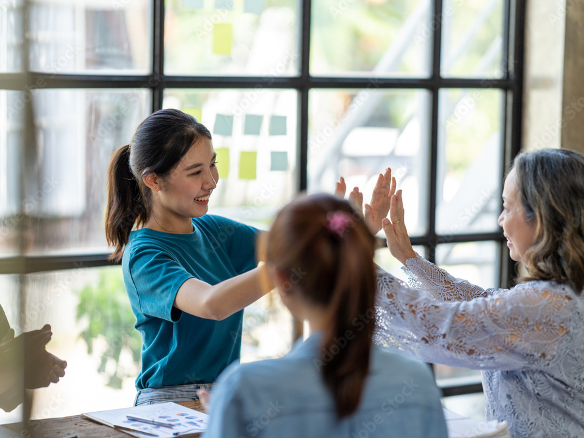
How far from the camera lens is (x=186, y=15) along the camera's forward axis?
16.2 ft

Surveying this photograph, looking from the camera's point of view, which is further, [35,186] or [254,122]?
[254,122]

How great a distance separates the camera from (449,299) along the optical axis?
369 cm

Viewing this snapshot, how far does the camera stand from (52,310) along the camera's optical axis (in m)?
4.71

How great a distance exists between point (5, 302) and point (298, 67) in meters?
1.61

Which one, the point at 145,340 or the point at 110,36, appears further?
the point at 110,36

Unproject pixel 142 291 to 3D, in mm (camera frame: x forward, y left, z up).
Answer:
(3586, 401, -195)

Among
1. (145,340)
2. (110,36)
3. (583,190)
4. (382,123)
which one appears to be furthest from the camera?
(382,123)

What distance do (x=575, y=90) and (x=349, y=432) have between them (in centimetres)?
409

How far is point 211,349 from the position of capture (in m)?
3.87

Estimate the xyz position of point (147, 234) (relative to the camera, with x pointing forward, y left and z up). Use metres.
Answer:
(3.78, 0.41, -0.04)

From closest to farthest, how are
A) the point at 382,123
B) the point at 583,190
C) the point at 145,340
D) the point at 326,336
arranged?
the point at 326,336 → the point at 583,190 → the point at 145,340 → the point at 382,123

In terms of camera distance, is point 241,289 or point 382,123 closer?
point 241,289

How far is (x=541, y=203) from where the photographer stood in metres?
2.96

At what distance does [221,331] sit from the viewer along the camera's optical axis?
154 inches

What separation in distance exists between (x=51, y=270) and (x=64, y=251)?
129 mm

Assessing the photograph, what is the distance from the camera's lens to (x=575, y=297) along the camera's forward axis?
2.90 meters

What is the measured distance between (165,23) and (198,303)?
183 centimetres

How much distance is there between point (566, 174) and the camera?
294 centimetres

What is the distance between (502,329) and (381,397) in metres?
0.87

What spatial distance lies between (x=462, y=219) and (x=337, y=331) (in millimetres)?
4222

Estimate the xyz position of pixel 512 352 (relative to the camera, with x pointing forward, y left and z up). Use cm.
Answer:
(292, -48, -29)

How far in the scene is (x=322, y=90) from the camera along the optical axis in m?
5.52
